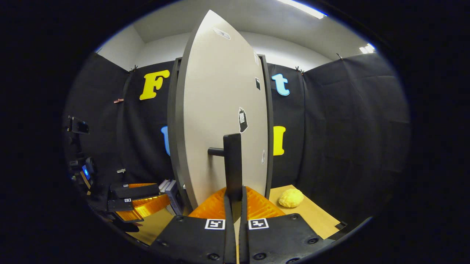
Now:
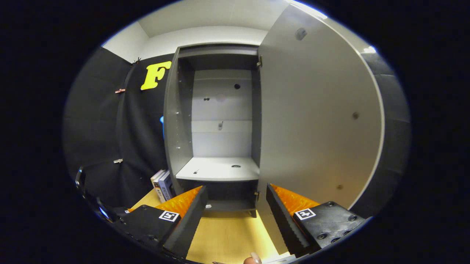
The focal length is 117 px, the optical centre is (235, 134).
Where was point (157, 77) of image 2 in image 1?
[155, 87]
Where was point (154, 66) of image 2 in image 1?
[152, 74]
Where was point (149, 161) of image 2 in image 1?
[152, 171]
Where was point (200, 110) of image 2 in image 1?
hidden
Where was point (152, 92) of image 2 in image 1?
[151, 102]
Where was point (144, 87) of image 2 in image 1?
[143, 97]
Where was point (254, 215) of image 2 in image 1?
hidden
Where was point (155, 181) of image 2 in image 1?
[162, 191]
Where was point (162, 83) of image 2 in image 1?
[161, 93]
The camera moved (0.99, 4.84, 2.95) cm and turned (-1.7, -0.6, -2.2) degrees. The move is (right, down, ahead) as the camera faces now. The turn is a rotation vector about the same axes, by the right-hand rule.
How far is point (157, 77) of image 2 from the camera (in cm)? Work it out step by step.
Same point in image 1: (155, 87)
Lens distortion: too large to triangulate
Depth by eye ~ 75.4 cm
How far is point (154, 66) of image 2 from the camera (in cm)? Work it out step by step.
Same point in image 1: (152, 74)
Lens distortion: too large to triangulate
Depth by eye ~ 72.3 cm
